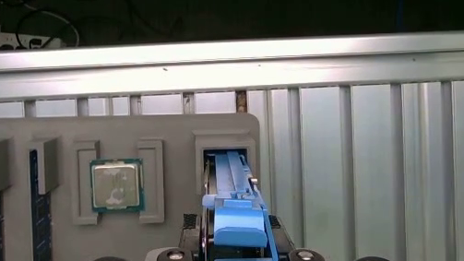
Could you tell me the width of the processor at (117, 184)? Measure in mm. My estimate is 35 millimeters.
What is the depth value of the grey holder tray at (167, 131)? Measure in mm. About 268 millimeters.
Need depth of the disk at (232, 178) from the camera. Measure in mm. Somewhere near 186 millimeters.
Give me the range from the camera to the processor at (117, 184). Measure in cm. That's 25.5 centimeters.
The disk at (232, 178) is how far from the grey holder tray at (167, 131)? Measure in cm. About 9.3 centimeters apart.
